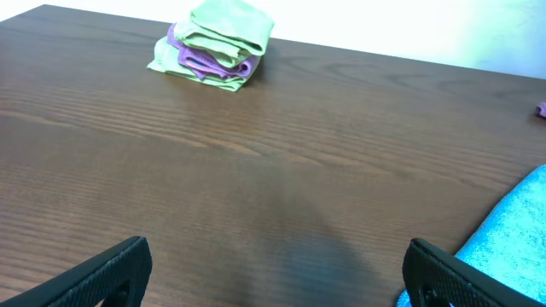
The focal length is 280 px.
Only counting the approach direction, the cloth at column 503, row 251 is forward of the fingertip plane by 11.3 cm.
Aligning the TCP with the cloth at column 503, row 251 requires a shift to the right.
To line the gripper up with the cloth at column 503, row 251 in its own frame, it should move 20.7 cm right and 11.5 cm down.
